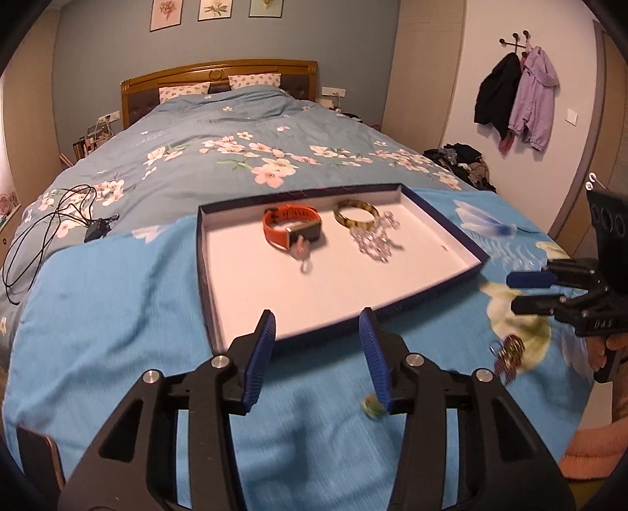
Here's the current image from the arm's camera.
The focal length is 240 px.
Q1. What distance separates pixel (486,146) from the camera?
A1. The distance between the camera and pixel (486,146) comes out to 1341mm.

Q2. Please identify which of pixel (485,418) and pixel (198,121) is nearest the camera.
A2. When pixel (485,418) and pixel (198,121) are compared by distance to the camera, the closer is pixel (485,418).

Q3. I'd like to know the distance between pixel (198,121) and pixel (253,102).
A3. The estimated distance from pixel (253,102) to pixel (198,121) is 697mm.

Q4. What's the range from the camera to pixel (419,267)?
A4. The z-distance from the camera to pixel (419,267) is 254mm.

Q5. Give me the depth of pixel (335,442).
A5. Looking through the camera, pixel (335,442) is about 119mm away.

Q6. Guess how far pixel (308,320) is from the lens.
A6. Measured from the camera, pixel (308,320) is 192mm away.

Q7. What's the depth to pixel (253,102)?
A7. The z-distance from the camera to pixel (253,102) is 1450mm.

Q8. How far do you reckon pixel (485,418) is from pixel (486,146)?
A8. Going straight from pixel (485,418) to pixel (486,146) covers 1966mm.

